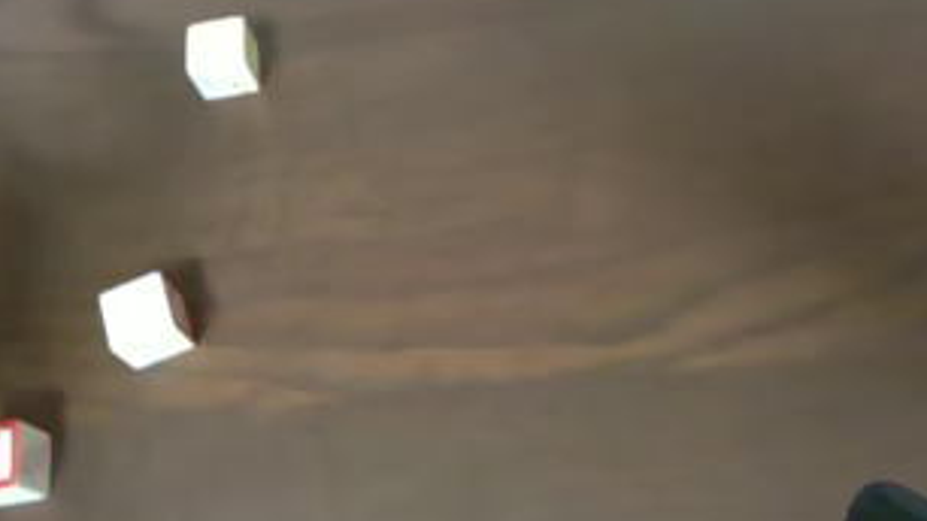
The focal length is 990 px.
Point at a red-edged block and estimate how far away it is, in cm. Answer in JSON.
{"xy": [1, 480], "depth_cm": 42.3}
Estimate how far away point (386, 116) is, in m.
0.499
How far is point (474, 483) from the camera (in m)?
0.410
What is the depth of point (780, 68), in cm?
46.3
